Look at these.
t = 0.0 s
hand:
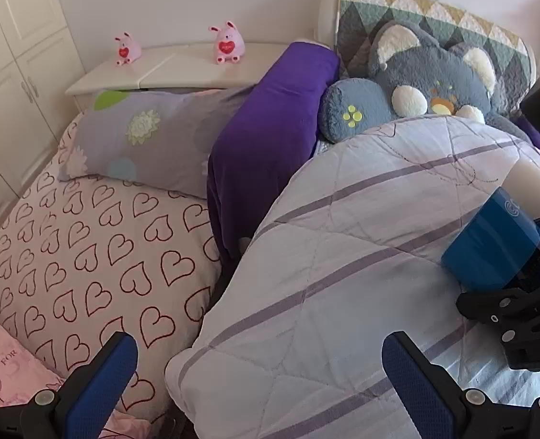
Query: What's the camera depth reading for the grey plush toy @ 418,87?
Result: The grey plush toy @ 418,87 is at a depth of 0.653 metres.
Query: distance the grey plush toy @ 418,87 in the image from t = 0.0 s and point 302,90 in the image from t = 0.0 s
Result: The vector from the grey plush toy @ 418,87 in the image from t = 0.0 s to point 302,90 in the image from t = 0.0 s has a length of 0.324 metres.
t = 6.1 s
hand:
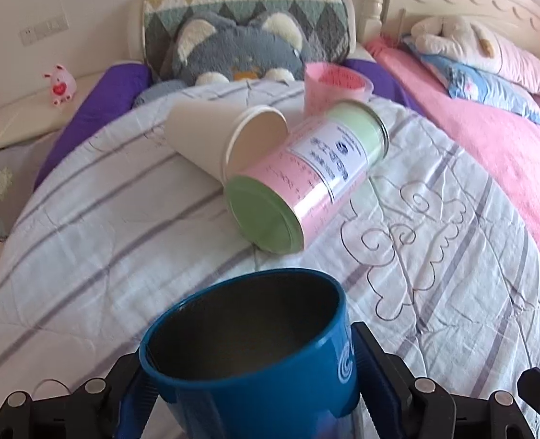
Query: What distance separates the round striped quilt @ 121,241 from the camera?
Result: The distance between the camera and the round striped quilt @ 121,241 comes out to 0.209 metres.
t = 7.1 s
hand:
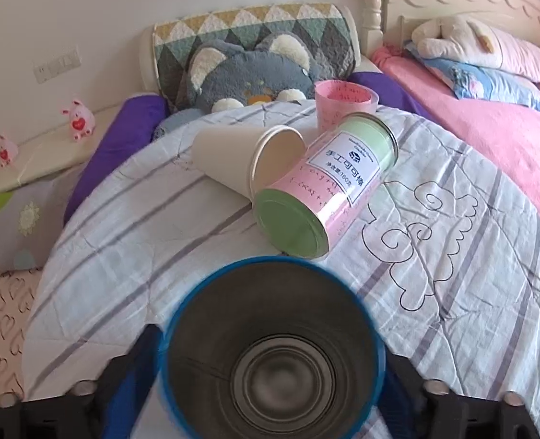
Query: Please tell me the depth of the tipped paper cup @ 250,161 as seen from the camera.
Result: The z-distance from the camera to the tipped paper cup @ 250,161 is 0.222 metres.
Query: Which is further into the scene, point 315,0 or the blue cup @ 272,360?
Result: Between point 315,0 and the blue cup @ 272,360, the one lying at greater depth is point 315,0.
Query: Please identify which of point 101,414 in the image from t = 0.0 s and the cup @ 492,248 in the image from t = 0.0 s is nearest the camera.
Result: Depth-wise, of point 101,414 in the image from t = 0.0 s and the cup @ 492,248 in the image from t = 0.0 s, the nearer is point 101,414 in the image from t = 0.0 s.
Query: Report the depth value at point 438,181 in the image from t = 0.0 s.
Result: From where the picture was taken, point 438,181 in the image from t = 0.0 s is about 0.227 metres away.
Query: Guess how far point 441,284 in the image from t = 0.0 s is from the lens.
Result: The distance between the lens and point 441,284 in the image from t = 0.0 s is 0.168 metres.
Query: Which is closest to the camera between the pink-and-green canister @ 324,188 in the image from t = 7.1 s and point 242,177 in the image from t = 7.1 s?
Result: Of the pink-and-green canister @ 324,188 in the image from t = 7.1 s and point 242,177 in the image from t = 7.1 s, the one in front from the camera's view is the pink-and-green canister @ 324,188 in the image from t = 7.1 s.
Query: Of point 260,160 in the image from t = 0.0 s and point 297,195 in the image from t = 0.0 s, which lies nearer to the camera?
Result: From the camera's viewpoint, the closer of point 260,160 in the image from t = 0.0 s and point 297,195 in the image from t = 0.0 s is point 297,195 in the image from t = 0.0 s.
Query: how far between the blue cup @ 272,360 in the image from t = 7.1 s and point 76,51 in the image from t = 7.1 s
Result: The Euclidean distance from the blue cup @ 272,360 in the image from t = 7.1 s to point 76,51 in the image from t = 7.1 s measures 1.381 metres.
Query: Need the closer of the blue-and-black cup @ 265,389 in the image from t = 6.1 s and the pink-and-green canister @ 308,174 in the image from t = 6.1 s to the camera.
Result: Looking at the blue-and-black cup @ 265,389 in the image from t = 6.1 s and the pink-and-green canister @ 308,174 in the image from t = 6.1 s, what sits nearer the lens is the blue-and-black cup.
